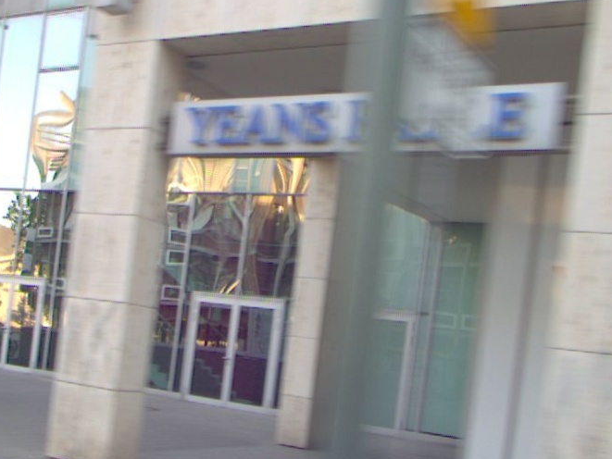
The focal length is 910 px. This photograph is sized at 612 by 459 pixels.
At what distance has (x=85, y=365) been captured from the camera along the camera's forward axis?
9145mm

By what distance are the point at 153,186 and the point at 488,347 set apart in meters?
4.24

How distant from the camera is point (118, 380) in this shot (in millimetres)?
8975

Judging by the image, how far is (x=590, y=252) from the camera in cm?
710

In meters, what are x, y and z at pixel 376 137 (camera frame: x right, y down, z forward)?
(0.21, -0.27, 2.97)

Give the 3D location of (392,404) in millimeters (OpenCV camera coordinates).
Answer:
(273, 546, 2956)

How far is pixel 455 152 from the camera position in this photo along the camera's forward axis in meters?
3.24

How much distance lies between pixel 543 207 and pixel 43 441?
21.2 ft

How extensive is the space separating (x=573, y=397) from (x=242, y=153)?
147 inches

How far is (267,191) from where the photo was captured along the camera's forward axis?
2020cm

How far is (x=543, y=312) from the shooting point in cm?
1047

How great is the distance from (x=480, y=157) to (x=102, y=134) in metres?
6.75

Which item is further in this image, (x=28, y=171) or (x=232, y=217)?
(x=232, y=217)

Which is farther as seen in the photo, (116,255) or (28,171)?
(28,171)

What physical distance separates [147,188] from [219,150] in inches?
34.7

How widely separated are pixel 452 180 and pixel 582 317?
4.14m

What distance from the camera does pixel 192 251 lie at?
2087 centimetres

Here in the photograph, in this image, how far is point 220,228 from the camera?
67.7 meters

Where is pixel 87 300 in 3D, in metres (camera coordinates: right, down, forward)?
(-2.27, 0.70, 9.30)

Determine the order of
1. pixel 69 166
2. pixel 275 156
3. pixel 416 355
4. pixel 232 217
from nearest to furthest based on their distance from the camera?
1. pixel 416 355
2. pixel 275 156
3. pixel 69 166
4. pixel 232 217

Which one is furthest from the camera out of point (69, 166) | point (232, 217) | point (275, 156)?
point (232, 217)

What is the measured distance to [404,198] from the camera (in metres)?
2.95
